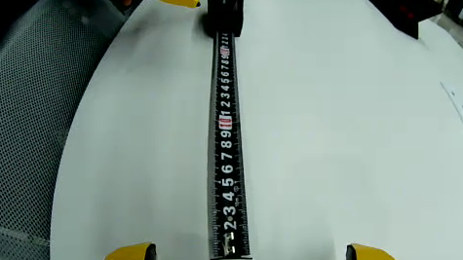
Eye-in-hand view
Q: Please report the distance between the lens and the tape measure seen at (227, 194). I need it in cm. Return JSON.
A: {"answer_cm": 14.0}
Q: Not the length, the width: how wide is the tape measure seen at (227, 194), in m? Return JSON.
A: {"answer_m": 0.025}
